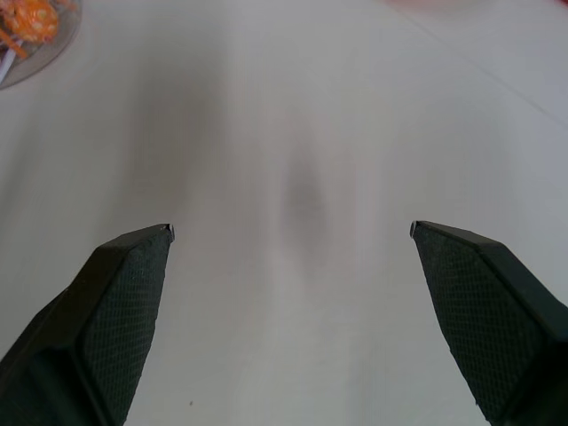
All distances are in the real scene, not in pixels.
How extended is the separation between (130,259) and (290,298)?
0.393ft

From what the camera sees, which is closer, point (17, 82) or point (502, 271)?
point (502, 271)

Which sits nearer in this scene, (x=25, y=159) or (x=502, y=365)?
(x=502, y=365)

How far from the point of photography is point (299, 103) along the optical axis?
9.43 inches

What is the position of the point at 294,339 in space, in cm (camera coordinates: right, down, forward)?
(0.8, 6.3, 17.2)

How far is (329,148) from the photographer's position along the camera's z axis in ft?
0.748

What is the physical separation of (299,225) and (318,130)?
7.1 centimetres

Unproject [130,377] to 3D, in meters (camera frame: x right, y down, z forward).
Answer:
(-0.030, 0.034, 0.072)

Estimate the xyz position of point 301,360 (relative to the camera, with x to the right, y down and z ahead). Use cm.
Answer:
(1.1, 7.2, 16.8)

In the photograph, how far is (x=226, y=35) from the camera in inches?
10.08

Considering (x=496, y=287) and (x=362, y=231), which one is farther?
(x=362, y=231)

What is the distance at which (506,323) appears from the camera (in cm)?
6.4

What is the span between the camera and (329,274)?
191 mm

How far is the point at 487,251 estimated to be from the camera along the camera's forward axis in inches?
2.86

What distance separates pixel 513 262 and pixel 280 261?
0.425 feet

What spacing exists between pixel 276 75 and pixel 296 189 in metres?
0.090

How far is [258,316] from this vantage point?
17.3cm

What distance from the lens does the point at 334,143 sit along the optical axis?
23.0 cm

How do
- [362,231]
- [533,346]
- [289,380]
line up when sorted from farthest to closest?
[362,231] > [289,380] > [533,346]

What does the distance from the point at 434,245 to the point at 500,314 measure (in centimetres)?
2.8

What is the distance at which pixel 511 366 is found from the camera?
0.205ft

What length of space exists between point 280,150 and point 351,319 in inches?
4.28

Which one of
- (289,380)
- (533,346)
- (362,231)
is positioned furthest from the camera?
(362,231)
